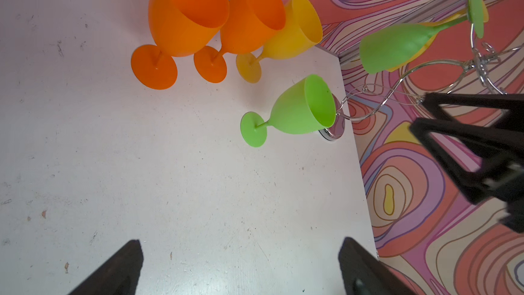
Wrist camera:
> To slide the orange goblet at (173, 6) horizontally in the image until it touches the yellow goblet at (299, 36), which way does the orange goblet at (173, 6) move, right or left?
right
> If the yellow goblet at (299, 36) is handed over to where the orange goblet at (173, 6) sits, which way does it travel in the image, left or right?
left
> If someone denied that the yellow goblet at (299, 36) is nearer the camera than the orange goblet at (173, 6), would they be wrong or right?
right
